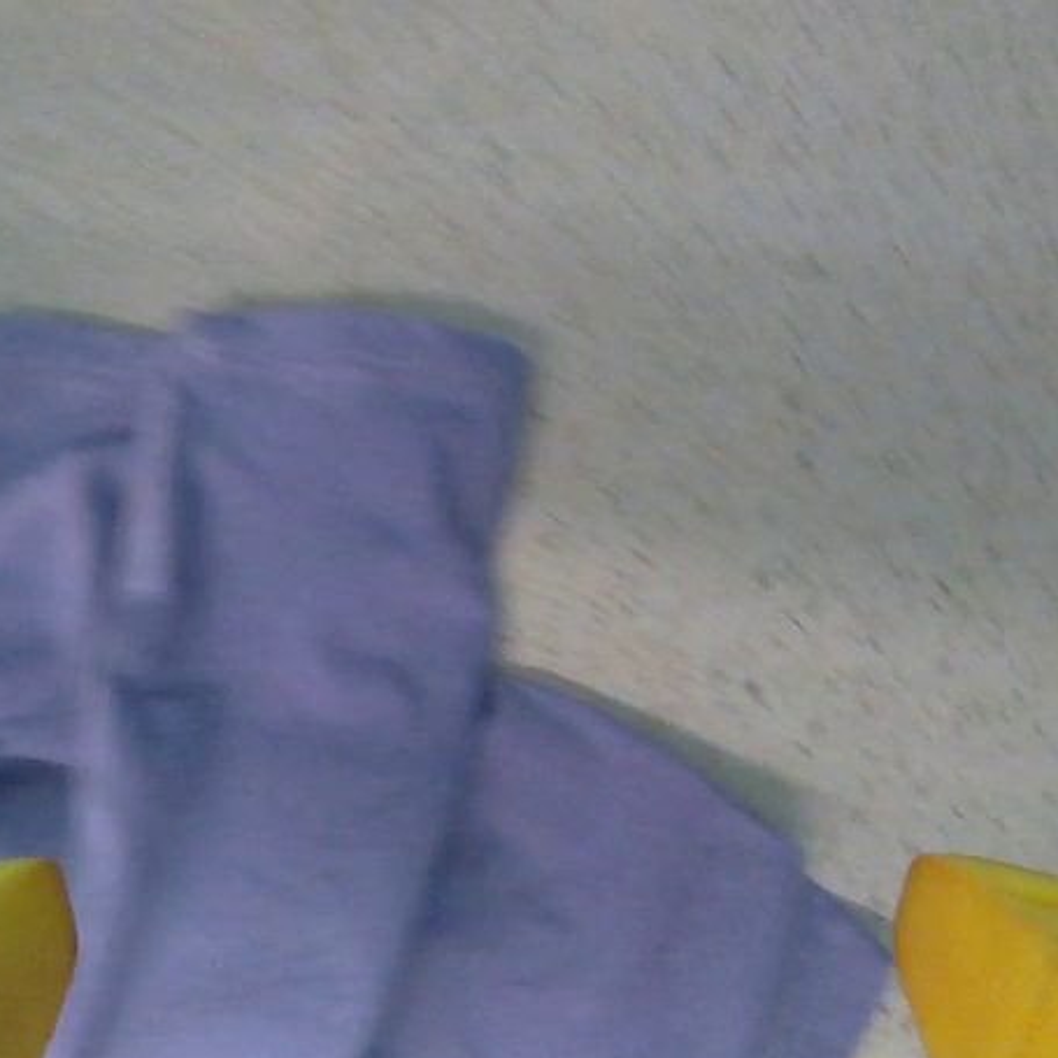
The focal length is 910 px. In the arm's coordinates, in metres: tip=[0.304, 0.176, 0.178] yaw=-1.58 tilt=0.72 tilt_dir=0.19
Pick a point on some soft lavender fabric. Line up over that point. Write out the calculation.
Soft lavender fabric: pixel (384, 882)
Where the gripper would land: (579, 835)
Offset right in the image ≈ -0.048 m
Offset up in the image ≈ -0.010 m
Image right, in the arm's axes = (cos(yaw), sin(yaw)) = (cos(-1.58), sin(-1.58)) = (-0.009, -1.000)
Image up, in the arm's axes = (-sin(yaw), cos(yaw)) = (1.000, -0.009)
Move = offset right × image right + offset up × image up = -0.048 × (-0.009, -1.000) + (-0.010) × (1.000, -0.009) = (-0.010, 0.048) m
New position = tip + move = (0.304, 0.176) + (-0.010, 0.048) = (0.294, 0.224) m
Distance to move = √((-0.010)² + 0.048²) = 0.049 m
Lined up to begin with (within 0.02 m)? 0.049 ≥ 0.02, so no
